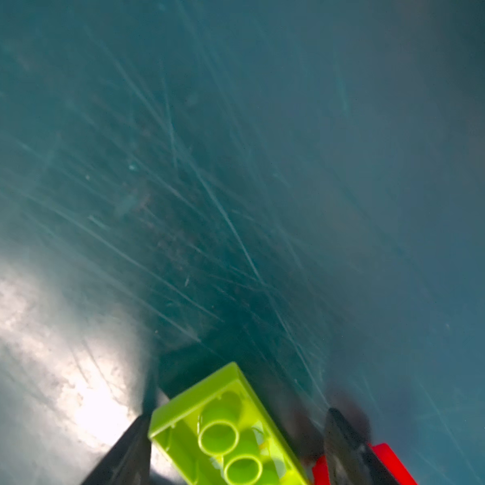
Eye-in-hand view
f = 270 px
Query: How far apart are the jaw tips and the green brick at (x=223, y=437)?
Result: 8 mm
